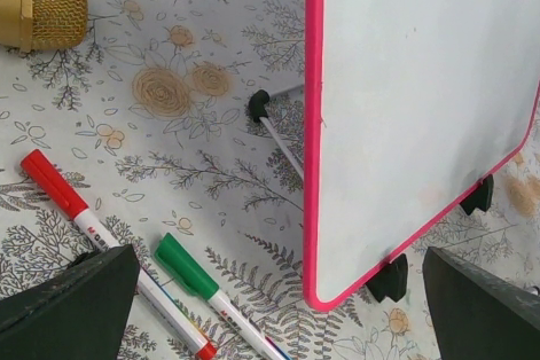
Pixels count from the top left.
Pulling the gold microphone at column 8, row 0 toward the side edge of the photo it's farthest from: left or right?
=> Right
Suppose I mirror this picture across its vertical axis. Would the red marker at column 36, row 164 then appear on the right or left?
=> Right
